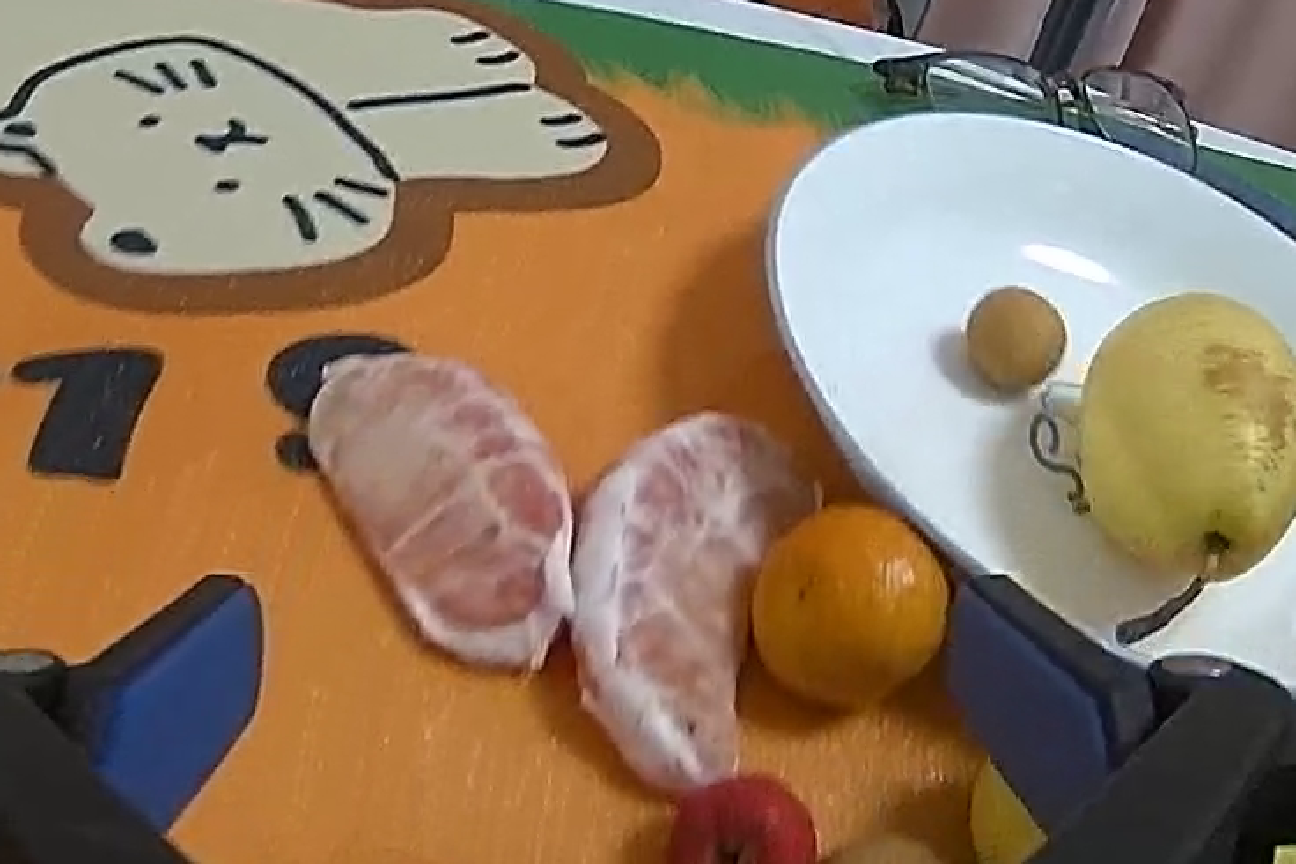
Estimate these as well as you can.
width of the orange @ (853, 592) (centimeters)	3.9
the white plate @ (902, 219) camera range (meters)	0.354
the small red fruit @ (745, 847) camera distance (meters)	0.207
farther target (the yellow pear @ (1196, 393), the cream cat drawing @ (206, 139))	cream cat drawing
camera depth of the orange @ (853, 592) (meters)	0.240
